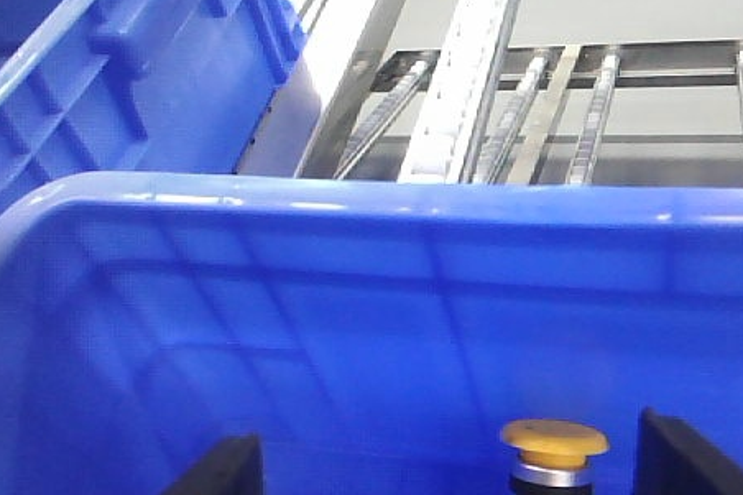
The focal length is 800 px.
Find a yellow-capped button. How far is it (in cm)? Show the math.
Position in the image: (556, 444)
Opposite edges: (510, 444), (609, 444)
Size in pixels = 609 - 510 = 99 px
Actual size ≈ 3.3 cm
Depth = focal length × actual size / size in pixels = 800 × 3.3 / 99 = 26.7 cm
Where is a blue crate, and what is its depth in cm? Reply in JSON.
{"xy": [135, 318], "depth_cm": 29.0}
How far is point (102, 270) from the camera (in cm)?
27.2
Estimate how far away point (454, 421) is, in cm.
30.5
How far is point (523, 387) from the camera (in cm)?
27.5
